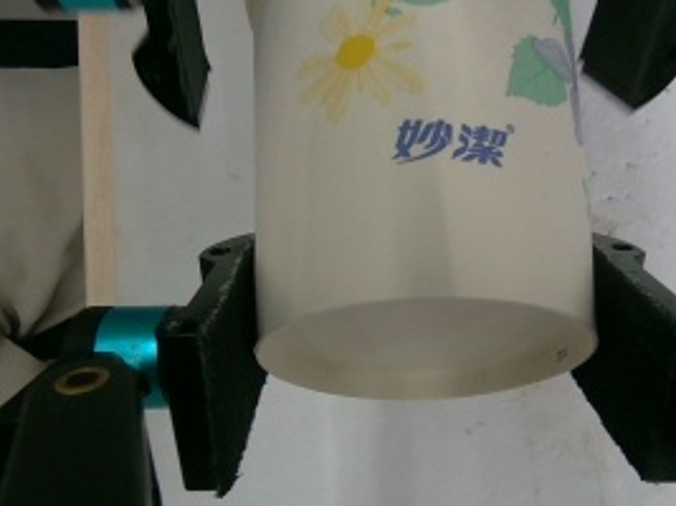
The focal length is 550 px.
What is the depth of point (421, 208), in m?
0.07
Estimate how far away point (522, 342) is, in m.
0.09
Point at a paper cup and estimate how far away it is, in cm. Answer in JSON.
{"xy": [426, 234], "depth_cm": 7.0}
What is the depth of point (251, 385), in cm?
9.6
